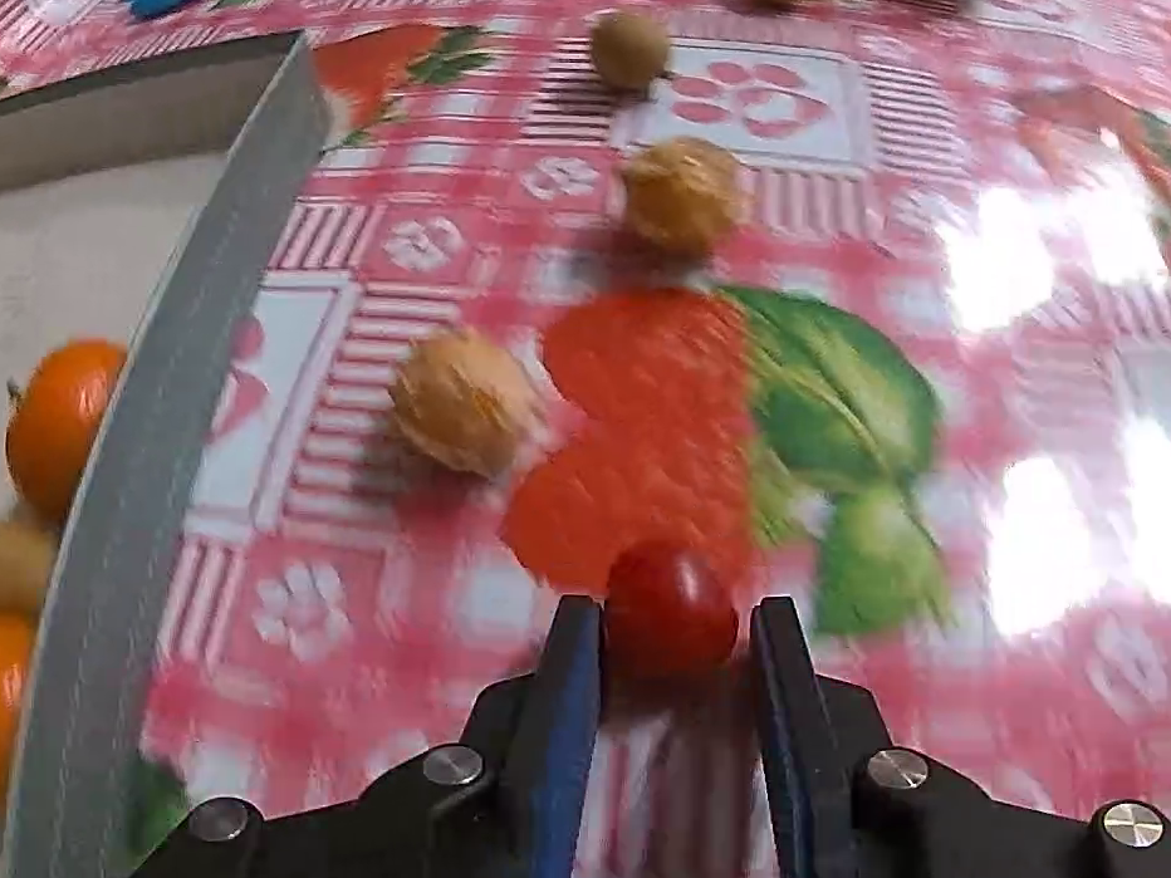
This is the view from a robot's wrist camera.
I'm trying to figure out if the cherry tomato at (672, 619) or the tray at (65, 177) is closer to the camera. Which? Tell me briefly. It's the cherry tomato.
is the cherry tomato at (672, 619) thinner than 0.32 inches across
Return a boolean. False
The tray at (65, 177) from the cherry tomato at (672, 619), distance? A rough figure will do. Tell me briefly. Around 10 inches.
